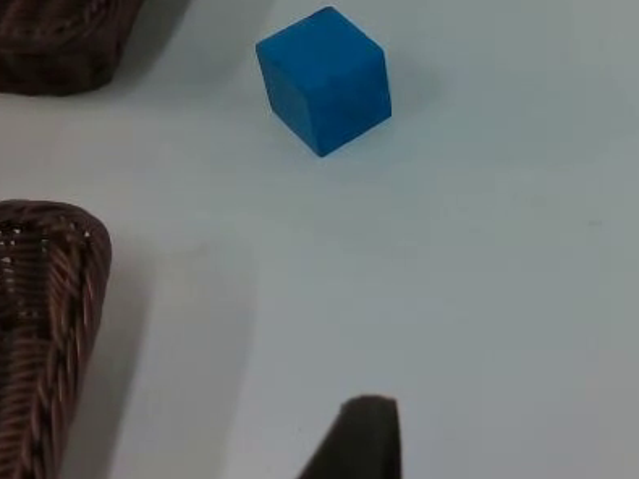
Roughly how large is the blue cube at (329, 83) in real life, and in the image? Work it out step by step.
Real size ≈ 6.7 cm
Edges: (298, 23), (357, 137)
Size in the image = √((357 - 298)² + (137 - 23)²) = 128 px
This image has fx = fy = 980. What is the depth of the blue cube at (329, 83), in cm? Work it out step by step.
Depth = focal length · real size / size in the image = 980 · 6.7 / 128 = 51.3 cm
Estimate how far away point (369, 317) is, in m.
0.459
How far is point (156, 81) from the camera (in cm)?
57.3
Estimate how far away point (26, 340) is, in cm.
44.8
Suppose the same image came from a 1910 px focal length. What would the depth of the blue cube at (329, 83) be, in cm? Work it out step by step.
Depth = focal length · real size / size in the image = 1910 · 6.7 / 128 = 100.0 cm
